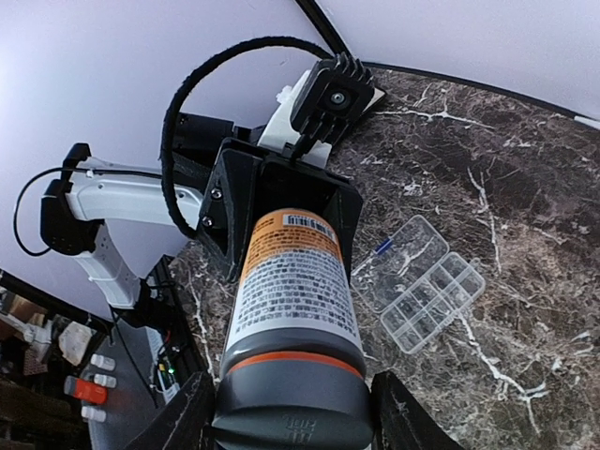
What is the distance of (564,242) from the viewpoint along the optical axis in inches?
11.37

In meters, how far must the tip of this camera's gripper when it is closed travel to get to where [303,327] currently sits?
0.021

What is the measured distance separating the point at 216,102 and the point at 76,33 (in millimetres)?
366

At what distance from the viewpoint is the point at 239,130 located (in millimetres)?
300

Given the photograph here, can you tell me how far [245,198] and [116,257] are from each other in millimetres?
385

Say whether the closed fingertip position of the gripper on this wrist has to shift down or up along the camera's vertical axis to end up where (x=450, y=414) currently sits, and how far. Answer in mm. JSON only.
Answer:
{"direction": "down", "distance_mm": 157}

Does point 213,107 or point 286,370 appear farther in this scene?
point 213,107

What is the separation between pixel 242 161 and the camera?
7.31 inches

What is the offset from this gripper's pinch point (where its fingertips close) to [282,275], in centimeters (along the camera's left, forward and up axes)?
(0.3, 2.2, 3.4)

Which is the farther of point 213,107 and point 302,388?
point 213,107

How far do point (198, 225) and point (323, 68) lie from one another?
5.00 inches

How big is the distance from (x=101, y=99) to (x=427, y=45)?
68.1 centimetres

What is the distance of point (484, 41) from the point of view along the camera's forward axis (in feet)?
1.333

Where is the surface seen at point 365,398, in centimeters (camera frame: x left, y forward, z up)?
(-2.2, 8.4, -5.1)

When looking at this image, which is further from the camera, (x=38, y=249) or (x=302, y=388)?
(x=38, y=249)

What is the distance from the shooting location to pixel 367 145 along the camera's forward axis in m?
0.572

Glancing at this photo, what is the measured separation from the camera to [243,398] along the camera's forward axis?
0.258 ft

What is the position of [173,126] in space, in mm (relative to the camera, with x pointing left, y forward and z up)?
(63, 161, 54)

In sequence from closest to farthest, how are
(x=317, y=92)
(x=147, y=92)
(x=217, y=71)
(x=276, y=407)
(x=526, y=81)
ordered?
(x=276, y=407) → (x=317, y=92) → (x=526, y=81) → (x=147, y=92) → (x=217, y=71)

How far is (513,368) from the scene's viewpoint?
10.51 inches

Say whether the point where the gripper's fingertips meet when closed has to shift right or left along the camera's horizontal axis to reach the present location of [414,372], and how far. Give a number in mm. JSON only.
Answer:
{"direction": "right", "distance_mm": 146}

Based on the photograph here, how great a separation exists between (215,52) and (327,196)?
0.605 metres

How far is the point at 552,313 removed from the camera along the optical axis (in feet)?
0.872

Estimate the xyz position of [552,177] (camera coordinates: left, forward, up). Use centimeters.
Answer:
(-35.2, 33.0, 6.4)

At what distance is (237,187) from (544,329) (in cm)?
34.7

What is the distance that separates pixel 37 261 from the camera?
629 millimetres

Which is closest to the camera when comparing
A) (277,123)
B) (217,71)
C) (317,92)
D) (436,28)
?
(317,92)
